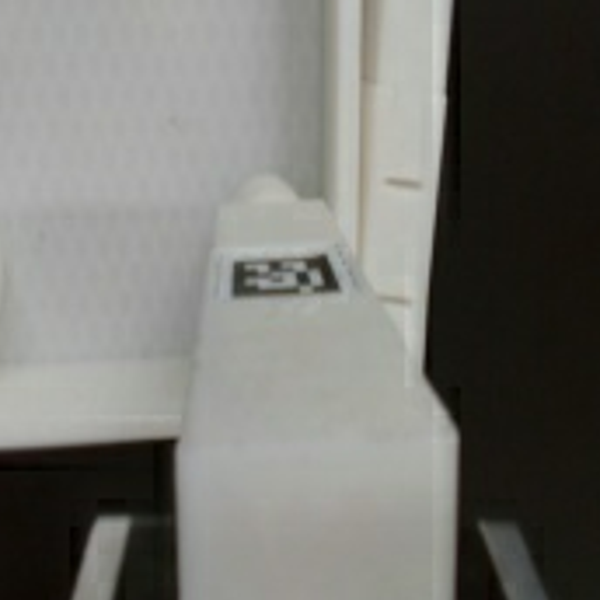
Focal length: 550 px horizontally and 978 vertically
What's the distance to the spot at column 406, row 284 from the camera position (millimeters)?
169 millimeters
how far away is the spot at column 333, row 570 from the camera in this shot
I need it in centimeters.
6.2 centimeters
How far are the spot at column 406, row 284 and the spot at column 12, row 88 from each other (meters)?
0.128 meters
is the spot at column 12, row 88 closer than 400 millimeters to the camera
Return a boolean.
true
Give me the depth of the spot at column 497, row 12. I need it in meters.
0.190 meters
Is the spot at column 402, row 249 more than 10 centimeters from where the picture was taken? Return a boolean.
true
